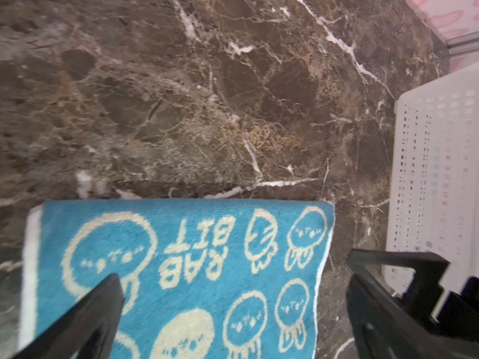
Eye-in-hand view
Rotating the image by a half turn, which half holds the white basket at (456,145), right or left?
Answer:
left
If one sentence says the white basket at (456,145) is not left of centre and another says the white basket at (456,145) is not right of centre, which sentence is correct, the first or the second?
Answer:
the first
